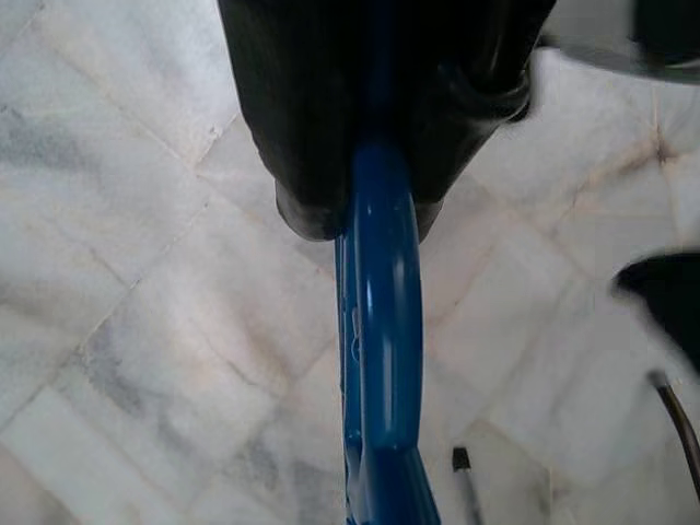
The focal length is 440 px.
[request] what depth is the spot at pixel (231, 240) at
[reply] The camera depth at the spot at pixel (231, 240) is 640 mm.
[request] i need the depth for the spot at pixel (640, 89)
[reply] The camera's distance to the spot at pixel (640, 89) comes out to 670 mm.
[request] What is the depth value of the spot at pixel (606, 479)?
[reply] The camera sees the spot at pixel (606, 479) at a depth of 780 mm.
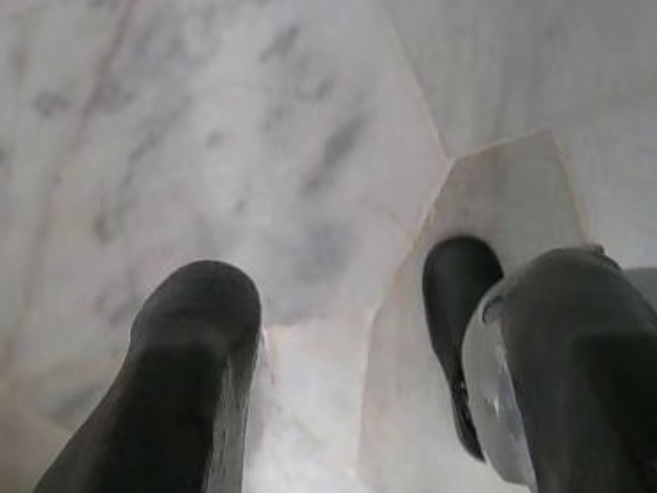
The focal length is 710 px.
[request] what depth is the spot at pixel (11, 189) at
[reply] The camera depth at the spot at pixel (11, 189) is 609 mm.
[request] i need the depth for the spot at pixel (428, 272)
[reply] The camera's distance to the spot at pixel (428, 272) comes out to 584 mm.
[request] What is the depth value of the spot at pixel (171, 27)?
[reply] The camera sees the spot at pixel (171, 27) at a depth of 589 mm.
